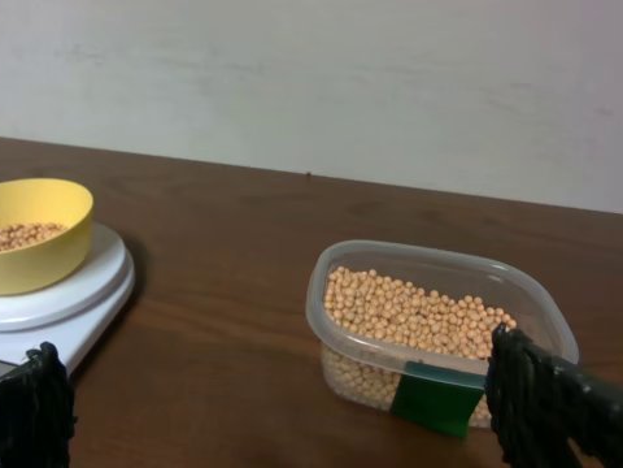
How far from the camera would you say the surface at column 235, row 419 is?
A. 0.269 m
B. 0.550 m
A
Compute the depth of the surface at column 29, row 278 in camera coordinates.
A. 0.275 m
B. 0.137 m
A
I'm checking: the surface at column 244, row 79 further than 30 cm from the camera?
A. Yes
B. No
A
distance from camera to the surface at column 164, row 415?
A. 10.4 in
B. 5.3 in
A
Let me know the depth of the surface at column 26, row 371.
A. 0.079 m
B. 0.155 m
A
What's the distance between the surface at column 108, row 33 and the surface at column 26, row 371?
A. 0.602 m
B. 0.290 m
A
